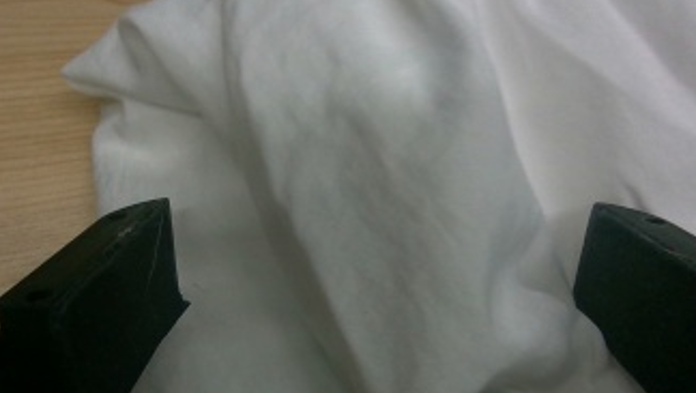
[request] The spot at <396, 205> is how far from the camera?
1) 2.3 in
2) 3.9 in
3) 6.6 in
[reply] 2)
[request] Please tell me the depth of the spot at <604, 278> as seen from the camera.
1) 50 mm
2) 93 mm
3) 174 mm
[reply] 2)
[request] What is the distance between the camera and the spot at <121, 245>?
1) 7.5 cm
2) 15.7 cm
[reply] 1)
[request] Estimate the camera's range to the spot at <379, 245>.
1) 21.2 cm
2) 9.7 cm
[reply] 2)
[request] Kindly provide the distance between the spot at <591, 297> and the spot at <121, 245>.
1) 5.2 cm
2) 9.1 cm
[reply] 2)
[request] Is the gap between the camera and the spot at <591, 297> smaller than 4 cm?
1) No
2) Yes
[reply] 1)
